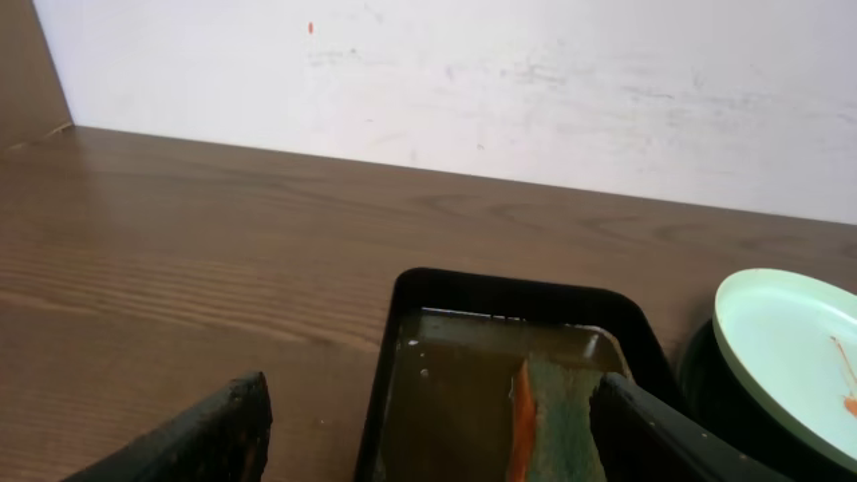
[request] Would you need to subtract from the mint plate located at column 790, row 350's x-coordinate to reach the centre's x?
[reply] Yes.
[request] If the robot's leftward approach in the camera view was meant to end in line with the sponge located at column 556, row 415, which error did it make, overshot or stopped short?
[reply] Overshot.
